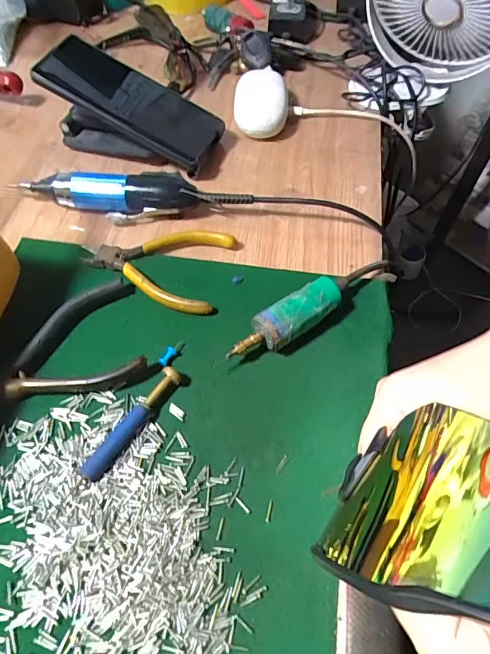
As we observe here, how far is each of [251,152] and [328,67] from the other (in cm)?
18.2

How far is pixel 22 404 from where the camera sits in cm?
29.8

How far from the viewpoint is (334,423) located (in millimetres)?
291

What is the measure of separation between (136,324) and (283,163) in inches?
8.65

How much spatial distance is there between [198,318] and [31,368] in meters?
0.124

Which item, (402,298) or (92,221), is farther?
(402,298)

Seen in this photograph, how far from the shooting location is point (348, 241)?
0.382 m

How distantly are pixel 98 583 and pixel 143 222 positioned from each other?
0.279 meters

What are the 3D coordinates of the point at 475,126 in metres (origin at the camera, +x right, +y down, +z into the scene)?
(0.642, -0.557, 1.220)

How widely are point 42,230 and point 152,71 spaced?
29.4 cm

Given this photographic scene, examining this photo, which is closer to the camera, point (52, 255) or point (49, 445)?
point (49, 445)

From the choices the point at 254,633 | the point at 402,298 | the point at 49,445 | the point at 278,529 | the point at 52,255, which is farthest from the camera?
the point at 402,298

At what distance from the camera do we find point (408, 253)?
1212mm

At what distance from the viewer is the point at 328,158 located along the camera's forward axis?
439 millimetres

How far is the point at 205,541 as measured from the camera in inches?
9.94

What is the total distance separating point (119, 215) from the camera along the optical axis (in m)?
0.387

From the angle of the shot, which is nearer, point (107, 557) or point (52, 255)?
point (107, 557)

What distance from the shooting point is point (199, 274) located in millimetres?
357

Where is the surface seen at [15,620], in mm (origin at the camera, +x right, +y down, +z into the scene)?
(-122, 156, 233)

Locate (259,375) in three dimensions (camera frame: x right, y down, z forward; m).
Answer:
(0.010, 0.034, 0.311)

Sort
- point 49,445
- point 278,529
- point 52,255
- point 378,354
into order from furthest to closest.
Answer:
point 52,255, point 378,354, point 49,445, point 278,529

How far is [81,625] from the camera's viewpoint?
231mm

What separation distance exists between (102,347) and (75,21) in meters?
0.502
